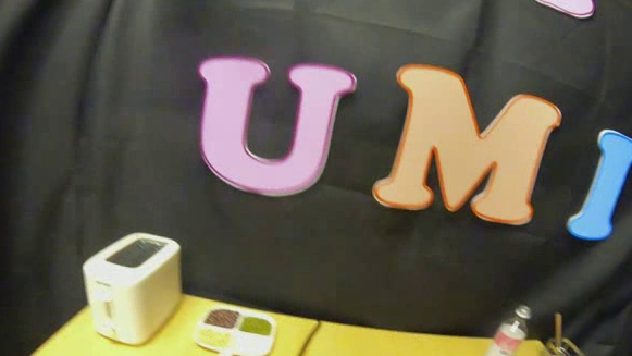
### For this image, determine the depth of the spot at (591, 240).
It's about 640 mm away.

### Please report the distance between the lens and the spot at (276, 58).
It's 644 mm away.

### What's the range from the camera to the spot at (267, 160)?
I'd say 678 mm.

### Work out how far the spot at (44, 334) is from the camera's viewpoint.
Approximately 588 mm.

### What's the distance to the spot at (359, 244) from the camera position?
Around 691 mm.

